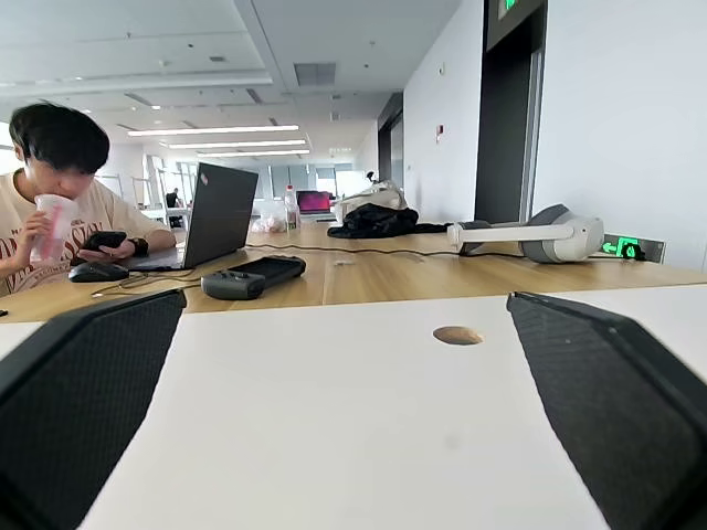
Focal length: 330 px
**Question:** Camera-wise, the point at (x=77, y=305) or the point at (x=45, y=214), which is closer?
**Answer:** point at (x=77, y=305)

**Question:** Would the point at (x=458, y=473) be more than 25 centimeters from the camera in this shot? Write 1 for yes and 0 for no.
**Answer:** 0

**Question:** Does the gap between the lens and the wooden desk at (x=365, y=276) exceed 30 centimeters? Write 1 for yes and 0 for no.
**Answer:** 1

**Question:** Is the point at (x=460, y=330) in excess of 20 centimeters from the lens? Write 1 for yes and 0 for no.
**Answer:** 1

**Question:** Please tell me the depth of the point at (x=684, y=463) as seen from the camera. Answer in centimeters.
**Answer:** 4.2

**Question:** For this photo, is the point at (x=451, y=241) or the point at (x=572, y=457) closer to the camera?
**Answer:** point at (x=572, y=457)

**Question:** How far apart, point to point, are the point at (x=572, y=457) and the point at (x=45, y=214), in centimeters?
**Answer:** 100.9

